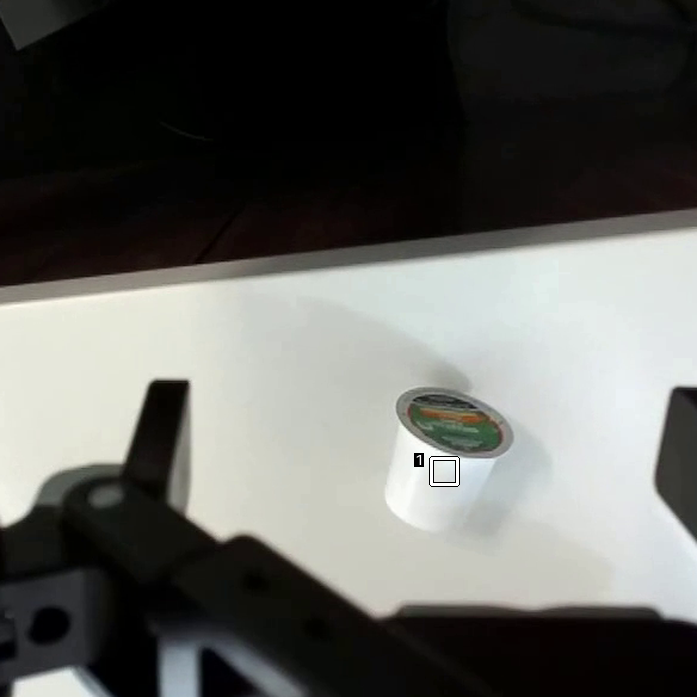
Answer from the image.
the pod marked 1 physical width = 4.2 centimeters.
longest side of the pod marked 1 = 6.0 centimeters.
